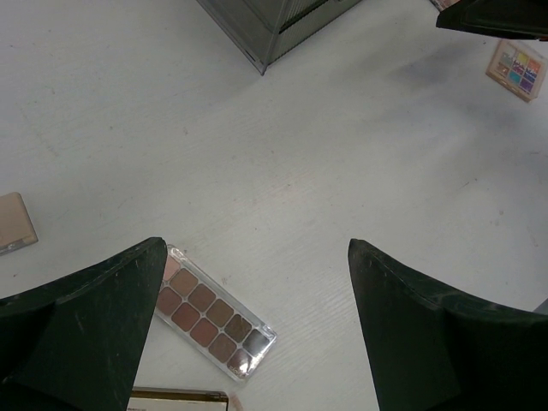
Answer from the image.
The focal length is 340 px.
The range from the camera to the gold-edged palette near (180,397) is 27 cm.
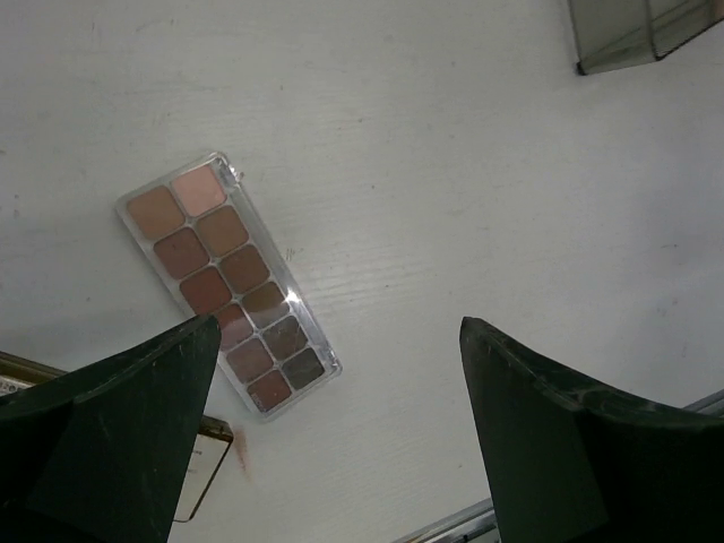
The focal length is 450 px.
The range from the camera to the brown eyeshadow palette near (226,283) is 21 cm.
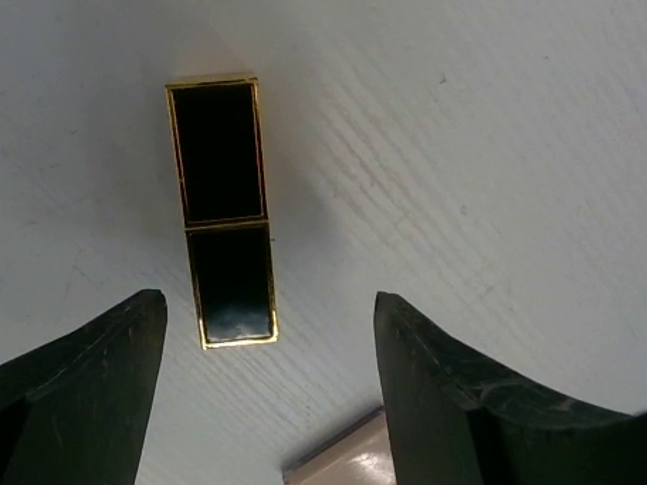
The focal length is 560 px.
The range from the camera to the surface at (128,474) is 12 cm.
